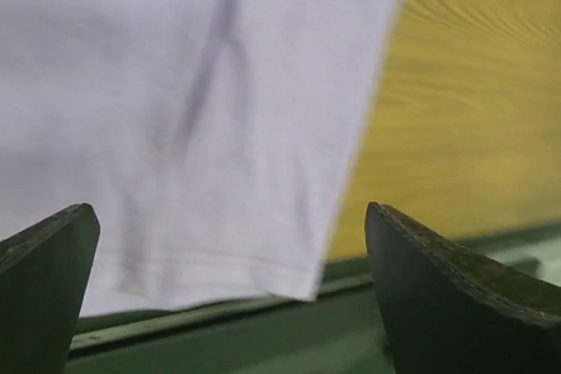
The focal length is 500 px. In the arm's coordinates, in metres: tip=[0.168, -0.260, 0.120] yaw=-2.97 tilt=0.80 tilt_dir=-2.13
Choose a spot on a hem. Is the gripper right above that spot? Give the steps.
Hem: pixel (215, 283)
Spot straight below the gripper: (107, 135)
Gap right in the image ≈ 0.056 m
Gap up in the image ≈ -0.102 m
Image right, in the arm's axes = (cos(yaw), sin(yaw)) = (cos(-2.97), sin(-2.97)) = (-0.985, -0.171)
Image up, in the arm's axes = (-sin(yaw), cos(yaw)) = (0.171, -0.985)
Move = gap right × image right + gap up × image up = 0.056 × (-0.985, -0.171) + (-0.102) × (0.171, -0.985) = (-0.073, 0.091) m
New position = tip + move = (0.168, -0.260) + (-0.073, 0.091) = (0.095, -0.169) m
Distance to move = √((-0.073)² + 0.091²) = 0.117 m
Lined up (within 0.02 m)? 0.117 ≥ 0.02, so no
